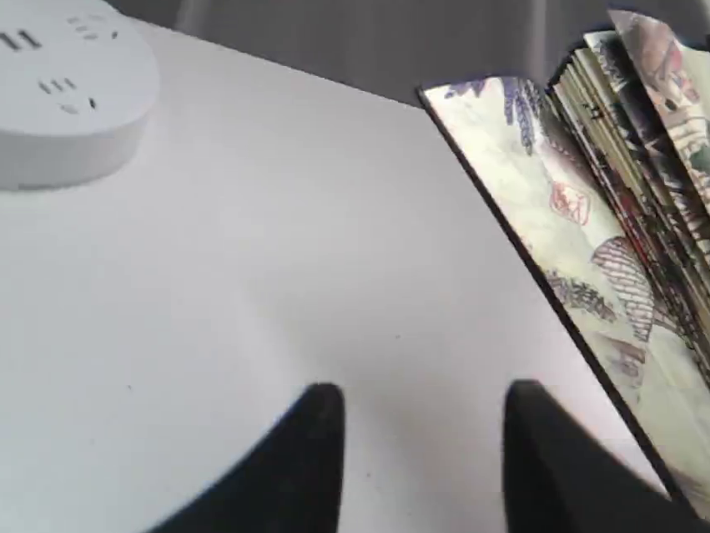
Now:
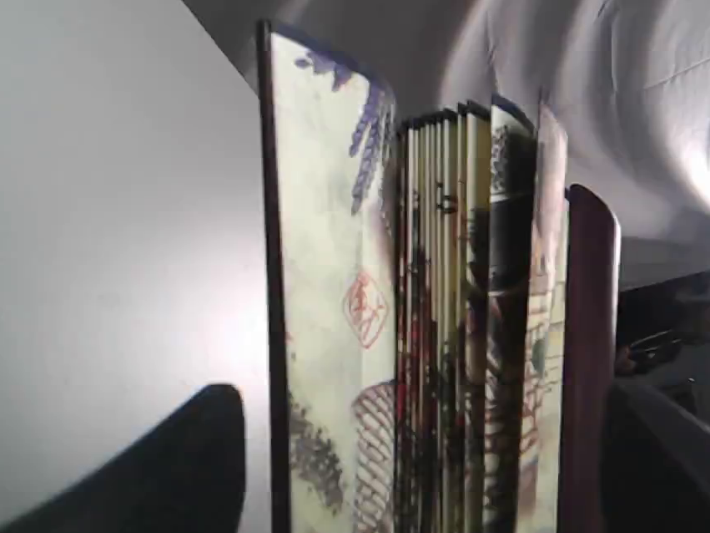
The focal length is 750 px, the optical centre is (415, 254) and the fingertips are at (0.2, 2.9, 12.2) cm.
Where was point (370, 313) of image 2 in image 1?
[575, 205]
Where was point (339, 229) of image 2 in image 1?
[524, 167]
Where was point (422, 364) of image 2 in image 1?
[637, 217]
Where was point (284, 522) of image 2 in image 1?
[575, 332]
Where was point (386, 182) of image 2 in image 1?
[546, 125]
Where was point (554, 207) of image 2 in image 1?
[661, 65]
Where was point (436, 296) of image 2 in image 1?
[622, 172]
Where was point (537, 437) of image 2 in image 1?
out of view
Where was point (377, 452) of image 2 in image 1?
[628, 280]
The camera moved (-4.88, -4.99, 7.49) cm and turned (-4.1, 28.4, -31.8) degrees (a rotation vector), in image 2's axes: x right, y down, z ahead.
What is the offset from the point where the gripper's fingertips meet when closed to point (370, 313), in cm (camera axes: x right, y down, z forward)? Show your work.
Same point in image 1: (575, 205)
Lens distortion: small
Corrected for the turn = (575, 205) rotated by (4.1, -28.4, 31.8) degrees = (232, 141)
Shift in y = 141 - 313 = -172 px
Pixels from centre = 141 - 254 = -113 px
Depth = (focal length * move down - pixels from centre * move ahead) / shift = (750 * (-4.99) - (-113) * 7.49) / (-172) = (-3742.5 - (-846.37)) / (-172) = -2896.13 / (-172) = 16.8 cm
Right of the camera = (x - centre x) * depth / focal length = (370 - 415) * 16.8 / 750 = -1.0 cm
Down from the camera = (y - centre y) * depth / focal length = (313 - 254) * 16.8 / 750 = 1.3 cm
Offset = (right, down, depth) - fingertips = (-1.0, 1.3, 16.8) - (0.2, 2.9, 12.2) = (-1.2, -1.6, 4.6) cm
Would the fingertips close on that exact spot? no
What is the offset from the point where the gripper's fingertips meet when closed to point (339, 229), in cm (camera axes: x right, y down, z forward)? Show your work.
Same point in image 1: (524, 167)
Lens distortion: small
Corrected for the turn = (524, 167) rotated by (4.1, -28.4, 31.8) degrees = (208, 78)
Shift in y = 78 - 229 = -151 px
Pixels from centre = 78 - 254 = -176 px
Depth = (focal length * move down - pixels from centre * move ahead) / shift = (750 * (-4.99) - (-176) * 7.49) / (-151) = (-3742.5 - (-1318.24)) / (-151) = -2424.26 / (-151) = 16.1 cm
Right of the camera = (x - centre x) * depth / focal length = (339 - 415) * 16.1 / 750 = -1.6 cm
Down from the camera = (y - centre y) * depth / focal length = (229 - 254) * 16.1 / 750 = -0.5 cm
Offset = (right, down, depth) - fingertips = (-1.6, -0.5, 16.1) - (0.2, 2.9, 12.2) = (-1.8, -3.4, 3.9) cm
Would the fingertips close on that exact spot? no
